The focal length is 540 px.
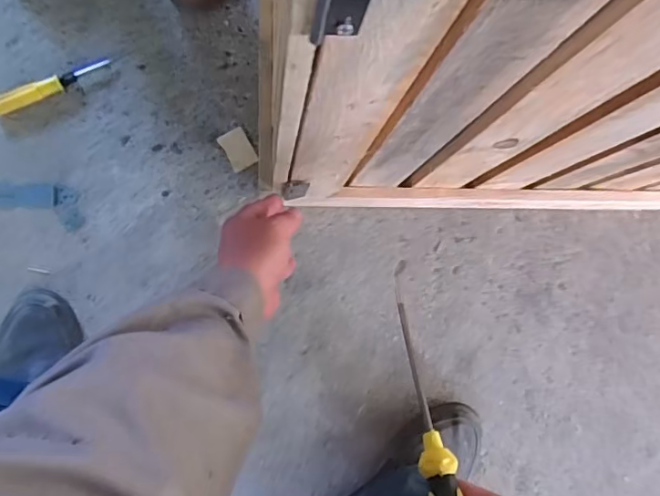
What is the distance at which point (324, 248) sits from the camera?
2.380 feet

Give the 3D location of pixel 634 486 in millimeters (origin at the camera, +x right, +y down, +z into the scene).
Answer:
(421, 331, 743)

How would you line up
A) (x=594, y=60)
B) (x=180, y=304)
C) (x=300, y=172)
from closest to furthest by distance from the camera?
1. (x=594, y=60)
2. (x=180, y=304)
3. (x=300, y=172)

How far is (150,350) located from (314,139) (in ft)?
0.711

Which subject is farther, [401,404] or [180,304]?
[401,404]

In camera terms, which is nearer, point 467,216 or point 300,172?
point 300,172

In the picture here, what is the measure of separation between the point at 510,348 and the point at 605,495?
0.786 ft

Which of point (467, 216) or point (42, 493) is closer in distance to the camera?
point (42, 493)

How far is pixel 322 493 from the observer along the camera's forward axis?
0.678 metres

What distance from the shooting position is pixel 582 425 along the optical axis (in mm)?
744

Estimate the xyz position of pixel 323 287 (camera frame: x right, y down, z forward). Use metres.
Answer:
(-0.009, 0.053, 0.720)

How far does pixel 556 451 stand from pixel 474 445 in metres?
0.139

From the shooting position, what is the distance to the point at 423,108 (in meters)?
0.419

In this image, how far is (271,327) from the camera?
2.305 ft

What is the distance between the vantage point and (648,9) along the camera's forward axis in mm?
292

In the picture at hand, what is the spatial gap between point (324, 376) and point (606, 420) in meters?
0.402

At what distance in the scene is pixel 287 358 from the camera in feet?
2.286

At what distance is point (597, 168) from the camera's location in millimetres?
608

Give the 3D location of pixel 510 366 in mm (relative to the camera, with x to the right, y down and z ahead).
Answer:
(247, 164, 741)

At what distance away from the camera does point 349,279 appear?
725mm

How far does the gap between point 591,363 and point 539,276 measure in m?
0.140

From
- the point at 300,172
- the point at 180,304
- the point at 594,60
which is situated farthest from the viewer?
the point at 300,172

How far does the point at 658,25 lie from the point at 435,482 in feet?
1.038
